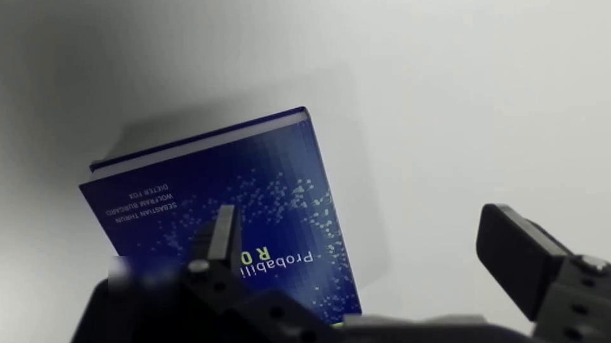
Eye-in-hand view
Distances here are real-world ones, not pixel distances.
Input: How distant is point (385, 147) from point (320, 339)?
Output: That's roughly 34.1 cm.
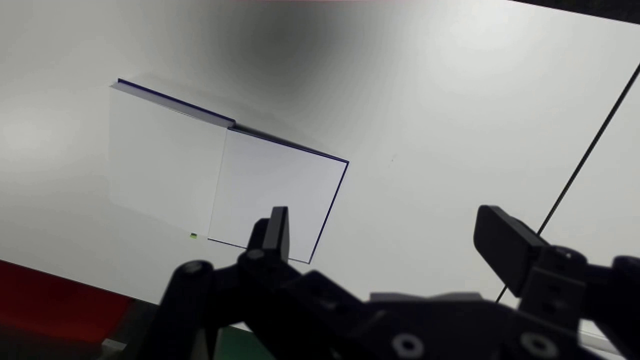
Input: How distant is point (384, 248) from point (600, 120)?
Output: That's roughly 37.1 cm.
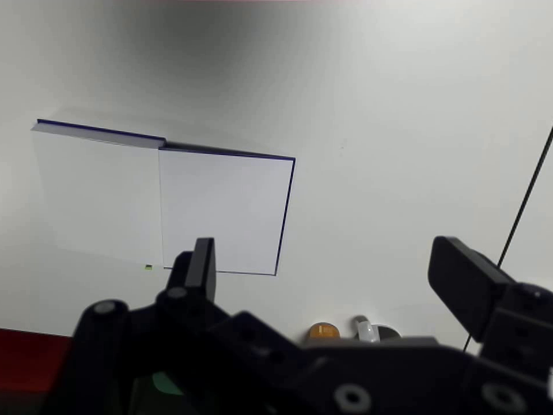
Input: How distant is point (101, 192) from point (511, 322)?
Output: That's roughly 61.7 cm.
